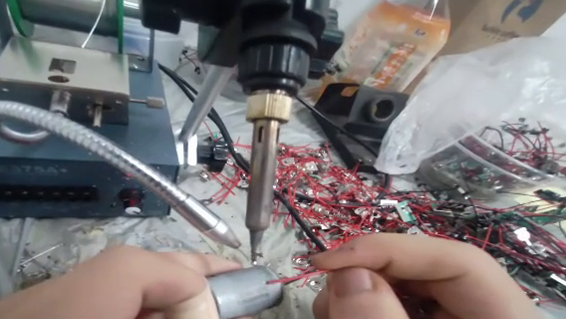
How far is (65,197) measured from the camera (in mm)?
167

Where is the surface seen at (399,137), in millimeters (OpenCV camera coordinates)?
(107, -22, 337)

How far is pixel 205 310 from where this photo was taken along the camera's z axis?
3.16 inches

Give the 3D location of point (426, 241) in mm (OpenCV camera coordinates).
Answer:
(45, 34, 102)

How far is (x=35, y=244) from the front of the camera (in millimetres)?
159

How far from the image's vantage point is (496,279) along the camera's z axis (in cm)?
9.4

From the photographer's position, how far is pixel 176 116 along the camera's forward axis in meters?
0.35

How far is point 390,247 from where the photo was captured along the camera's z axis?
3.94 inches

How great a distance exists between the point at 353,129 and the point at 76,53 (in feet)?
0.94

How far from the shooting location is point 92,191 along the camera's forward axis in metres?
0.17

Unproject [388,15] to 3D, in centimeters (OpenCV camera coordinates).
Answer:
(10.9, -19.7, 43.5)

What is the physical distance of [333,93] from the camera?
0.47m

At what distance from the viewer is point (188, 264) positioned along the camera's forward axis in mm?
103

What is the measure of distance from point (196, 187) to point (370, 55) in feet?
1.07
